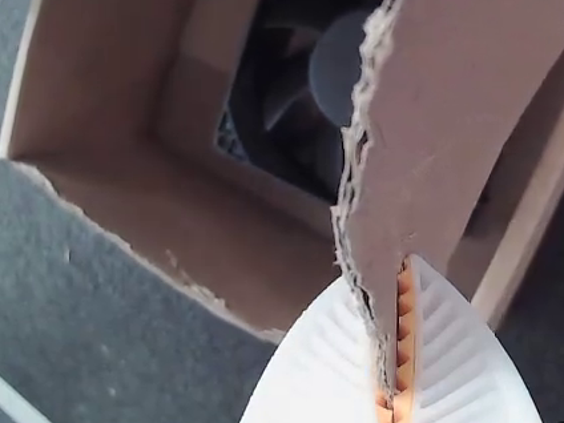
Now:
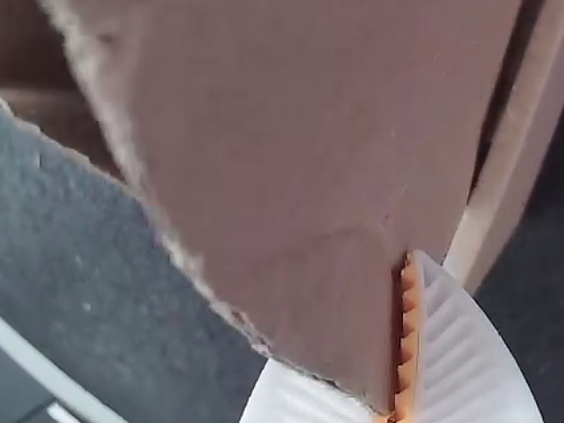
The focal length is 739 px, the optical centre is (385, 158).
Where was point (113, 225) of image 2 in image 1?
[141, 320]
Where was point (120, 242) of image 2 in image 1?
[147, 336]
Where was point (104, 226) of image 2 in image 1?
[132, 320]
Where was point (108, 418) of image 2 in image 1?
out of view
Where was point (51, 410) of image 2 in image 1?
out of view
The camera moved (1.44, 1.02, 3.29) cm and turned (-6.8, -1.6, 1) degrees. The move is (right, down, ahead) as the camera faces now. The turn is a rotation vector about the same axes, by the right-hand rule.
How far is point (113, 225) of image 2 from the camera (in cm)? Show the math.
Same point in image 1: (141, 320)
Lens distortion: too large to triangulate
Estimated depth ≈ 31.1 cm
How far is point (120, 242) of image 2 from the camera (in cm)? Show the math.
Same point in image 1: (147, 336)
Lens distortion: too large to triangulate
Estimated depth ≈ 31.1 cm
